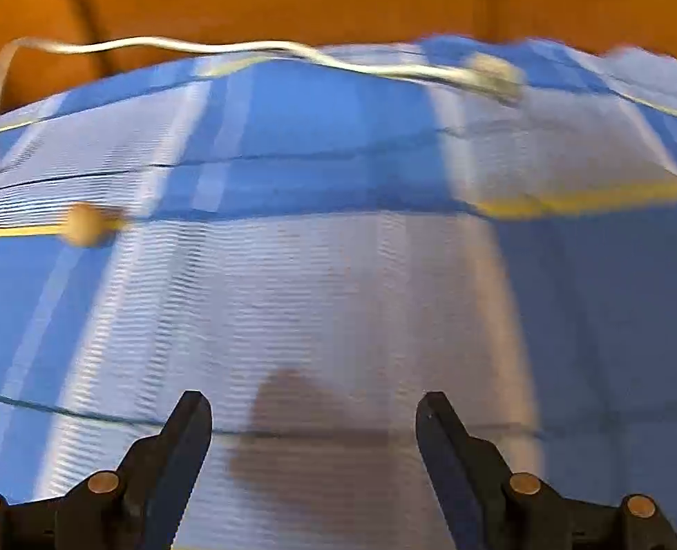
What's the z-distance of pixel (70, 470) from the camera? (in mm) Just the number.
126
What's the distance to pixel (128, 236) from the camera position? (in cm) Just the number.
20.4
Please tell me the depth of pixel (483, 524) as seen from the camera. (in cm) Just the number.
6.4
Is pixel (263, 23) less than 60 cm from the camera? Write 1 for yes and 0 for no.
1
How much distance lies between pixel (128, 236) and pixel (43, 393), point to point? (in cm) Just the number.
9.3
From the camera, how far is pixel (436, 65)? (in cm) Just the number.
27.2
